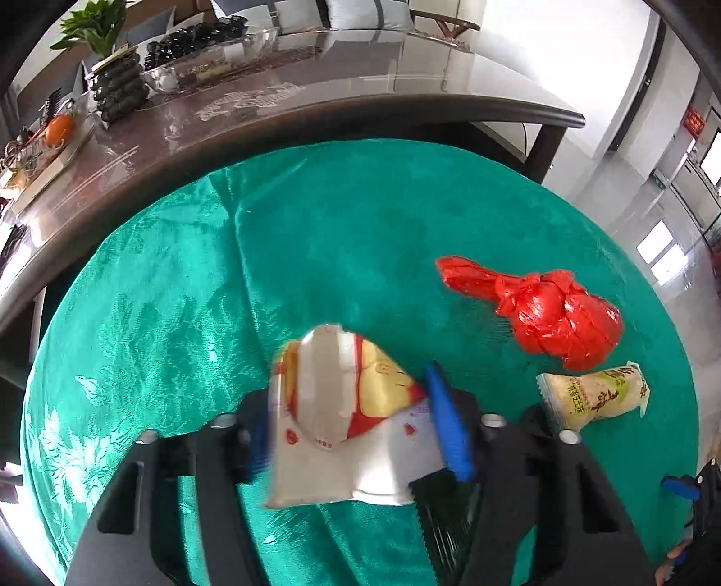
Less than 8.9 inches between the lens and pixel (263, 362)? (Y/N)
Y
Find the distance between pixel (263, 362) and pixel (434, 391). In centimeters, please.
7.7 centimeters
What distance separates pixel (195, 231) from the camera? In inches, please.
6.0 inches
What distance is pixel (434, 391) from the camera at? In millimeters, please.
97 millimeters
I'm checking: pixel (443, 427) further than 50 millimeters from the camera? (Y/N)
Y
